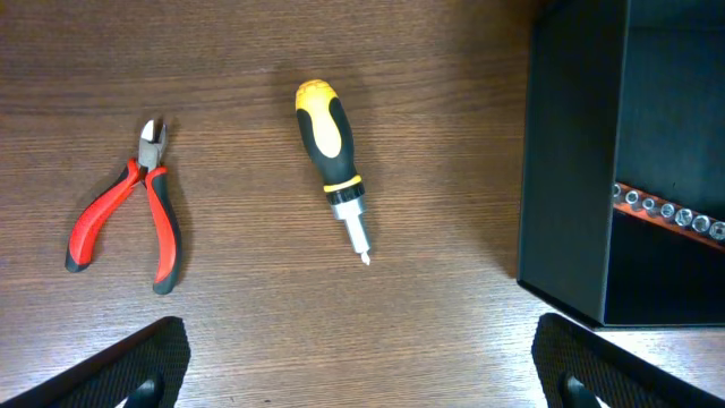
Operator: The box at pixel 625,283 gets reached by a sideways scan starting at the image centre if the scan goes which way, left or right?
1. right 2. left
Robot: 1. right
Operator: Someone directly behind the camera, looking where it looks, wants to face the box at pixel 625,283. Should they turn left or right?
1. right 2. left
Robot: 1. right
